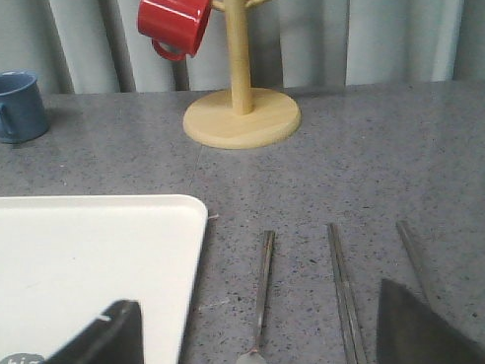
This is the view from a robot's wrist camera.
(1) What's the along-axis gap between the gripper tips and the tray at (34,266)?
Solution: 27.1 cm.
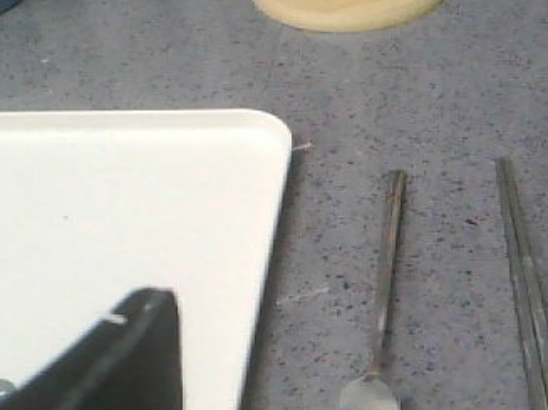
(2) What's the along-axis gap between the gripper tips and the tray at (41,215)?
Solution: 28.2 cm.
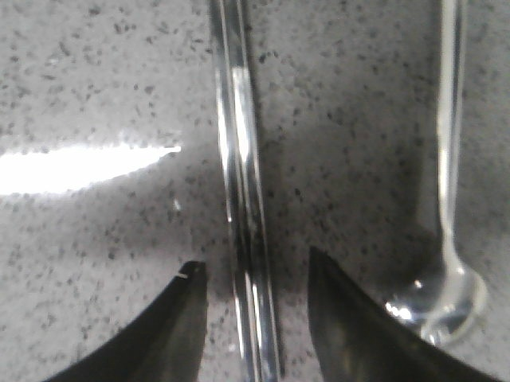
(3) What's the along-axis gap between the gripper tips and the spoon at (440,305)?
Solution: 2.2 cm.
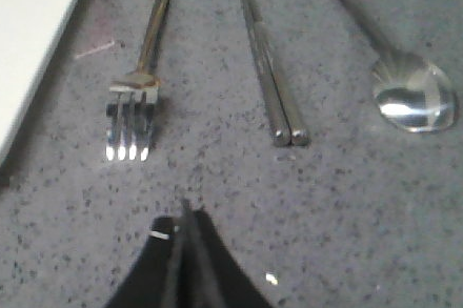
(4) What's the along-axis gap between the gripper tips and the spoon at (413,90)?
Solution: 13.7 cm.
